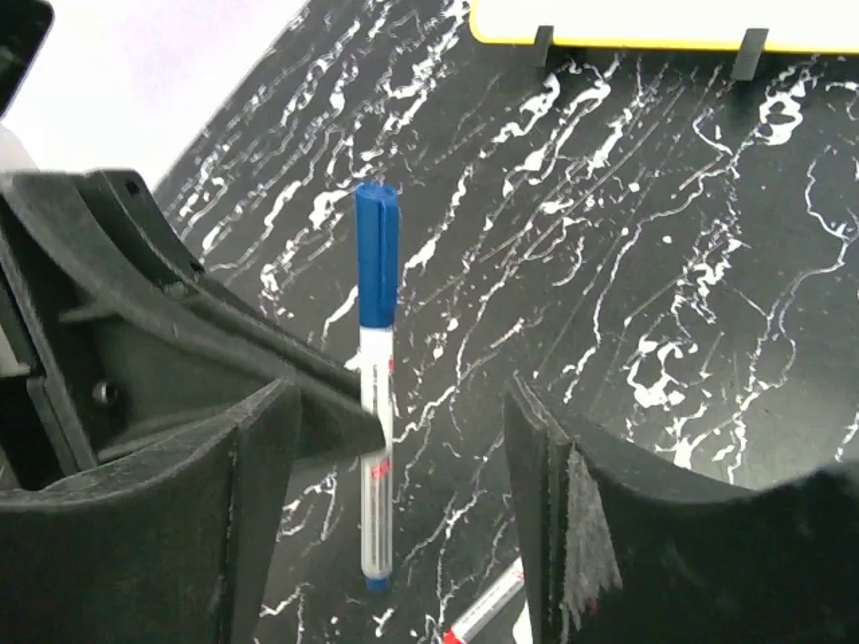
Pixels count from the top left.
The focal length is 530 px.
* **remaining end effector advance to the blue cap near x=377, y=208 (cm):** 3.2
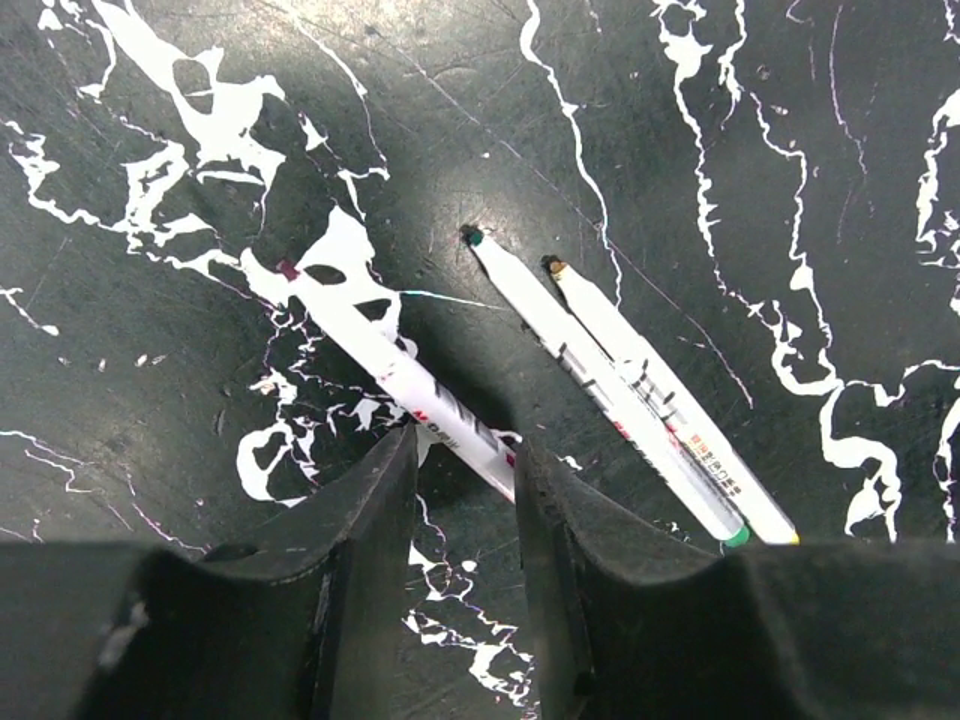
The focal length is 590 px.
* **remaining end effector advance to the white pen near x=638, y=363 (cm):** 1.6
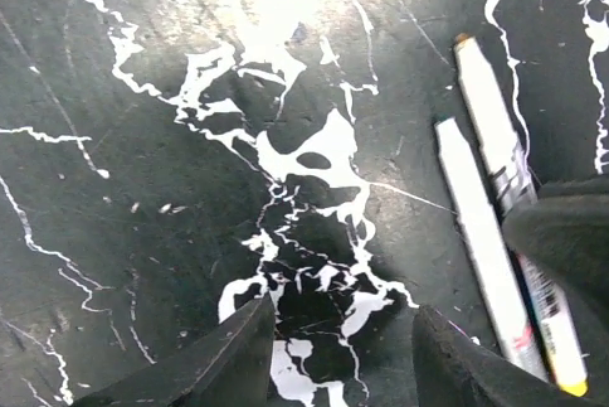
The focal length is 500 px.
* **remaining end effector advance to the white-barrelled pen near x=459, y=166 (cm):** 3.0
